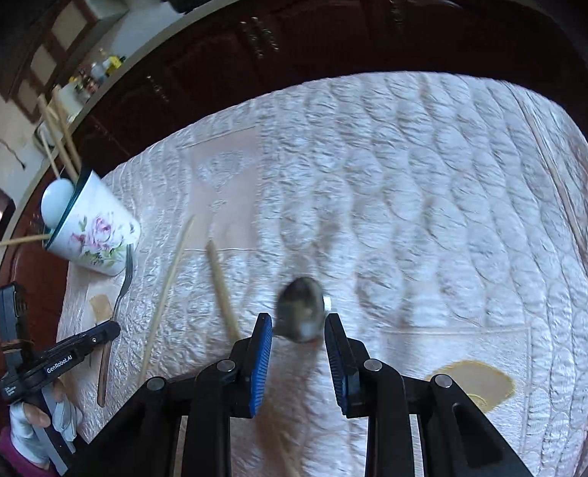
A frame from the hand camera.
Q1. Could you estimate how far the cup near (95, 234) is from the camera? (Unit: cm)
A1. 19.3 cm.

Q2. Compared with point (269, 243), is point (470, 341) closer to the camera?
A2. Yes.

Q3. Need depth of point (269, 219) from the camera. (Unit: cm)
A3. 18.3 cm.

